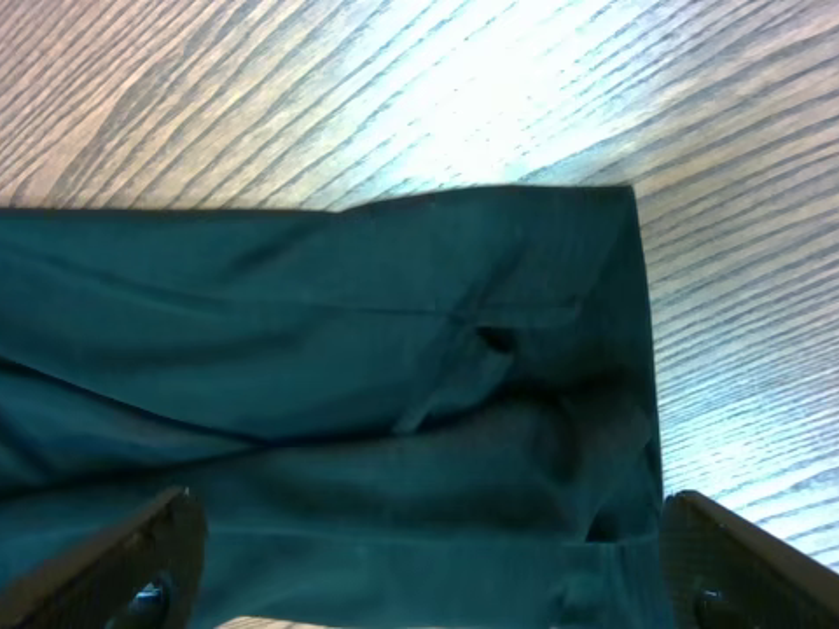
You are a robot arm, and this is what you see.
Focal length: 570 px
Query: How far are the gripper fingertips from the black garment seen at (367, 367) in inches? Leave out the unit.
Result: 7.0
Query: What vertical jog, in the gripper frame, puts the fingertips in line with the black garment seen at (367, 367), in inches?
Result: down 2.5
